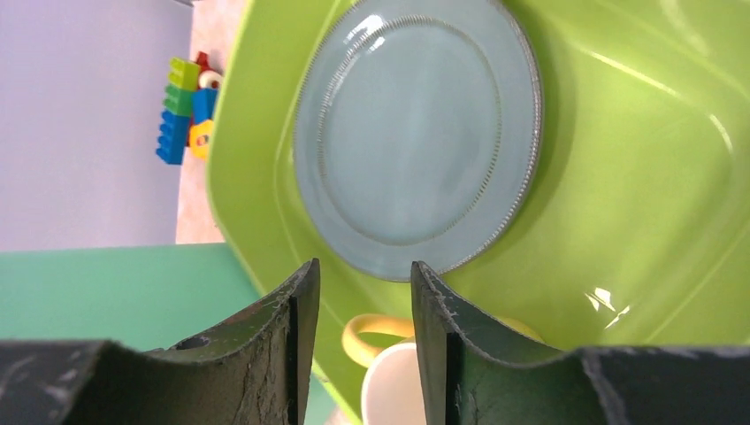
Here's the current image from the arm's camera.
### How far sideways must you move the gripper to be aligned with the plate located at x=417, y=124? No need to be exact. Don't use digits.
right by four centimetres

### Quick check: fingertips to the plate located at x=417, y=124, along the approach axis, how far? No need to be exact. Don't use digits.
sixteen centimetres

